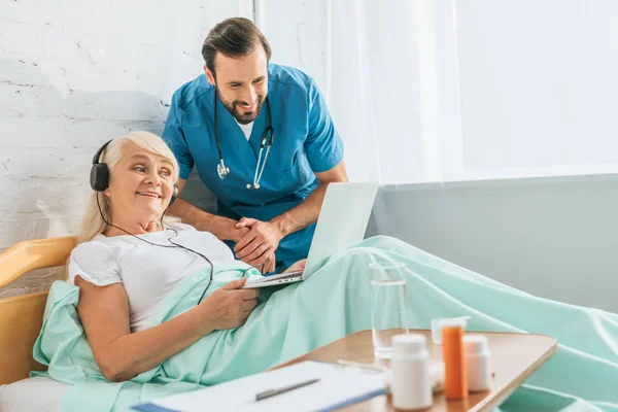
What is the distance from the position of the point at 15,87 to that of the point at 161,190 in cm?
46

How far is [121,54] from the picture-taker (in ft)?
6.97

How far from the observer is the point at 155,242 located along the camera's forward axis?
1816 millimetres

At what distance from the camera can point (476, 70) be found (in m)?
2.48

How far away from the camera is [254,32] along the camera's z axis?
2.09 metres

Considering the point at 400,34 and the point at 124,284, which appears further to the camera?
the point at 400,34

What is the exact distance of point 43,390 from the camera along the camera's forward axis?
1.45 metres

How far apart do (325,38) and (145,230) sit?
48.4 inches

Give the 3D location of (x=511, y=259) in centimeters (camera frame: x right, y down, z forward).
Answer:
(69, 18, 237)

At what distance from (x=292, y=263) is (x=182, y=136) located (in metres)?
0.56

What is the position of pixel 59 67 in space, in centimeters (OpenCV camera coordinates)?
(-70, -39, 193)

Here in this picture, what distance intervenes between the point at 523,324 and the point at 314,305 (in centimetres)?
40

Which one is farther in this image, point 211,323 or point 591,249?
point 591,249

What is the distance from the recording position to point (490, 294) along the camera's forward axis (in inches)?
52.4

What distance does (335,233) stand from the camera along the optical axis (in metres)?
1.44

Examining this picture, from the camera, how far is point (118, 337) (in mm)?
1468

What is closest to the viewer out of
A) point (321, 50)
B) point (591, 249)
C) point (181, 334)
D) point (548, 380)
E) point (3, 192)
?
point (548, 380)

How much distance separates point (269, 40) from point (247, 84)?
2.49 feet

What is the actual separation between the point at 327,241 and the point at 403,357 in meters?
0.68

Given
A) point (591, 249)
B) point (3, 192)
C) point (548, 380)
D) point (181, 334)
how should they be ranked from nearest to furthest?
point (548, 380)
point (181, 334)
point (3, 192)
point (591, 249)

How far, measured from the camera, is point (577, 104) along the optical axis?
2.29 meters

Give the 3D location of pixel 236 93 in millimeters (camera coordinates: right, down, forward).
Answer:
(-219, -340, 2098)

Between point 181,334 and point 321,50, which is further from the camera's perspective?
point 321,50
